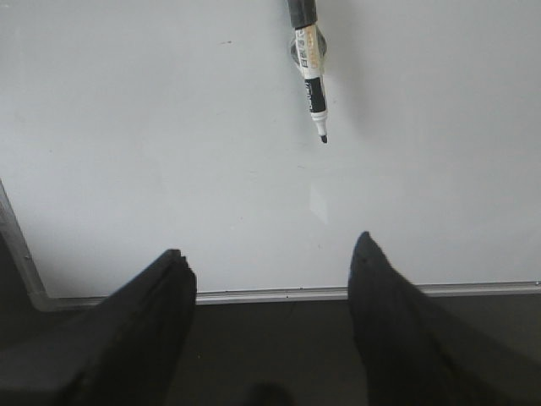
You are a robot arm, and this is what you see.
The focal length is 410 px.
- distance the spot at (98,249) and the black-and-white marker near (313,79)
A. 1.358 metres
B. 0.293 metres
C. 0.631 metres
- B
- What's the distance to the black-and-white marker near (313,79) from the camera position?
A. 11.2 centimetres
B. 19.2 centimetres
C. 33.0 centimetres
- C
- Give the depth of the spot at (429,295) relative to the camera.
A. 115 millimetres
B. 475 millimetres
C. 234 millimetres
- B
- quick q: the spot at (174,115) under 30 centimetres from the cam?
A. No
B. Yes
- A
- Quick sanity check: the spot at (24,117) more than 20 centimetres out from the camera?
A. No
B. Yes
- B
